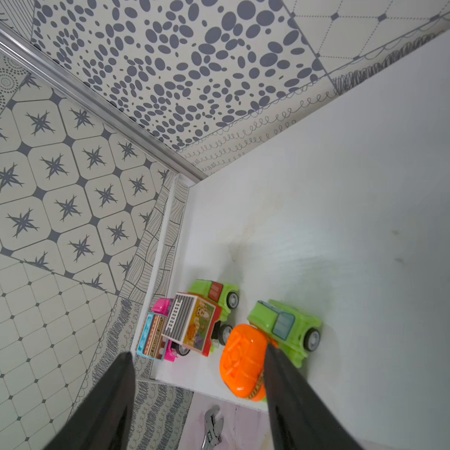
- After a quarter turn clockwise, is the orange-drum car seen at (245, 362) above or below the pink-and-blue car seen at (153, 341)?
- Below.
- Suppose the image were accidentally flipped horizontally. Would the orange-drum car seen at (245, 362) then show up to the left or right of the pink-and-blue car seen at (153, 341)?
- Left.
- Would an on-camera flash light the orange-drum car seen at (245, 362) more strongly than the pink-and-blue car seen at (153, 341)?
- Yes.
